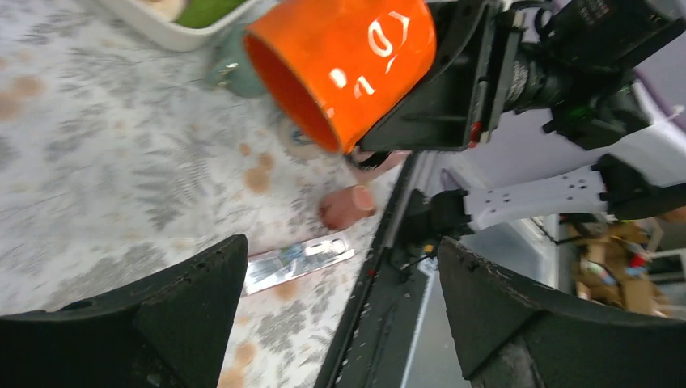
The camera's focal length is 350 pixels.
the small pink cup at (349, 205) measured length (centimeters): 10
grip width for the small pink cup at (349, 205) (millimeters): 62
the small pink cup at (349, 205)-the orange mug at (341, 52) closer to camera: orange mug
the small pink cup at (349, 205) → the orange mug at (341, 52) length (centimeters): 39
